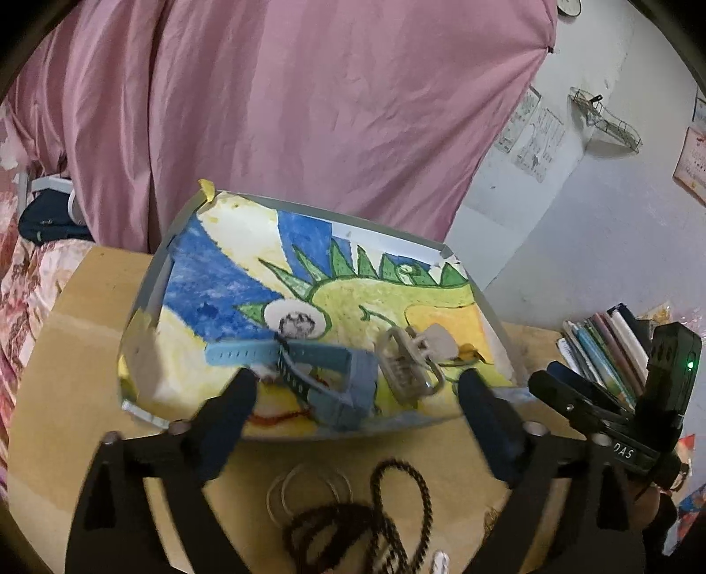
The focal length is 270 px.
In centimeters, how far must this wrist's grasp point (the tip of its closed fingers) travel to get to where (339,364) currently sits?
5.4

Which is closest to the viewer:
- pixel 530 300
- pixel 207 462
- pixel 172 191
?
pixel 207 462

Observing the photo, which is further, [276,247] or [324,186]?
[324,186]

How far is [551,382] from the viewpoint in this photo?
0.140 m

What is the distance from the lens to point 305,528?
112 millimetres

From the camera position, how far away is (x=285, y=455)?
14.7 cm

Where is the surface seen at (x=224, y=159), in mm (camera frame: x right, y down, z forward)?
(-354, -377, 608)

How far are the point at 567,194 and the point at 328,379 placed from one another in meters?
1.204

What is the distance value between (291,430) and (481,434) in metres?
0.110

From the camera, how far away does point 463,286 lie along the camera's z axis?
35.1cm

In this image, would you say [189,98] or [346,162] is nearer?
[189,98]

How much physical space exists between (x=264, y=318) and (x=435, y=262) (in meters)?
0.262

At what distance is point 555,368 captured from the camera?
0.210 metres

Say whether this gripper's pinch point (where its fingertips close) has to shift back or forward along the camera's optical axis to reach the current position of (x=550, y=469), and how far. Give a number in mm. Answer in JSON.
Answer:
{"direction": "back", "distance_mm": 82}

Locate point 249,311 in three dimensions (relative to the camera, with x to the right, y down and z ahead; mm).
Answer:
(-86, 11, 211)

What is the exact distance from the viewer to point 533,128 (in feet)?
2.160

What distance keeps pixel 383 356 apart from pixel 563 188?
1.169 m

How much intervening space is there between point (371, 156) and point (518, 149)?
0.562 meters

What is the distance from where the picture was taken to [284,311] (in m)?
0.226

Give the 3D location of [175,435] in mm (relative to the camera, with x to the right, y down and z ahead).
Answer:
(-56, 43, 63)

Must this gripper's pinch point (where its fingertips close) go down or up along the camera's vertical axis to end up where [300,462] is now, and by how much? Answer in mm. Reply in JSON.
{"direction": "down", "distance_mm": 69}

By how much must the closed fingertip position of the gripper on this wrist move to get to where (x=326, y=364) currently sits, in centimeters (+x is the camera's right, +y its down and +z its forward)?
(-1.9, 1.1, 5.3)

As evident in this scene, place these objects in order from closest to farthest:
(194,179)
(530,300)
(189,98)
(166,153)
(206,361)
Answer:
(206,361) → (189,98) → (166,153) → (194,179) → (530,300)

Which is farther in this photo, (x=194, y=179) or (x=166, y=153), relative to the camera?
(x=194, y=179)

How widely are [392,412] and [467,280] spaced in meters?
0.232

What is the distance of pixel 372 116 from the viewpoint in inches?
22.16

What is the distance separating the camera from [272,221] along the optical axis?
0.296 meters
